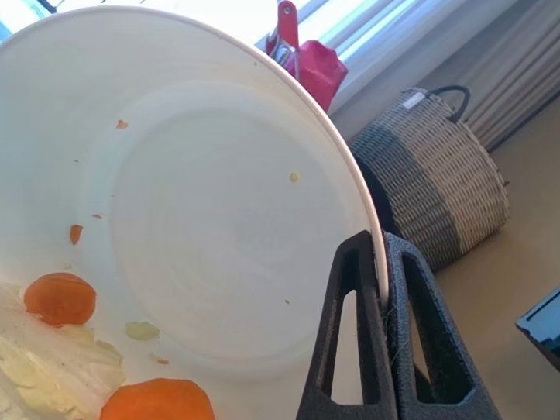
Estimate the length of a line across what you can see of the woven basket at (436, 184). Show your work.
Real size ≈ 39.2 cm
Edge pixels: (400, 96), (464, 253)
Size in pixels = √((464 - 400)² + (253 - 96)²) = 170 px
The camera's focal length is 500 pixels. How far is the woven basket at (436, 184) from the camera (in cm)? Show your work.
Distance from the camera = focal length · real size / size in pixels = 500 · 39.2 / 170 = 115.3 cm
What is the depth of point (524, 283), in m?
1.063
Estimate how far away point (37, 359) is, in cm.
14.3
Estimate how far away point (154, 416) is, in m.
0.148
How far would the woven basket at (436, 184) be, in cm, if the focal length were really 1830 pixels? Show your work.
Distance from the camera = focal length · real size / size in pixels = 1830 · 39.2 / 170 = 422.0 cm
